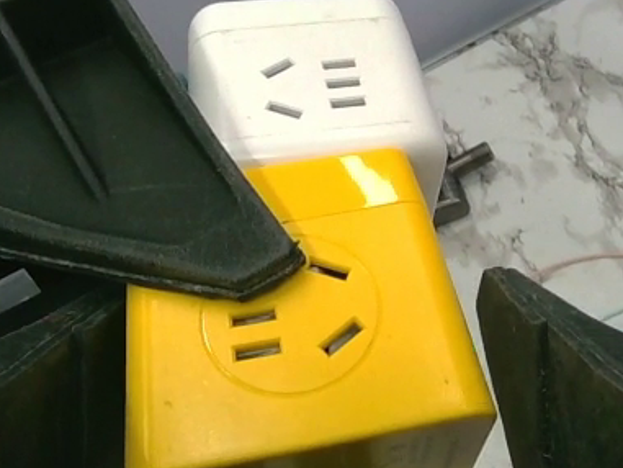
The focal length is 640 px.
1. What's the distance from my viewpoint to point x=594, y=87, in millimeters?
I'd estimate 603 mm.
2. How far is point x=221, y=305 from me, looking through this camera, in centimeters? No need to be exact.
About 11 cm from the camera.
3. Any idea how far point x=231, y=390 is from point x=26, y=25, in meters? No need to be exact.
Estimated: 0.09 m.
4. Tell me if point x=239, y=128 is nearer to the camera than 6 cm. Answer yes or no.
No.
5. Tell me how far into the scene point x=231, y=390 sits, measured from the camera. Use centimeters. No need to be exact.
10 cm from the camera.
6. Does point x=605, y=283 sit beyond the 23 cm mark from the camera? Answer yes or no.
Yes.
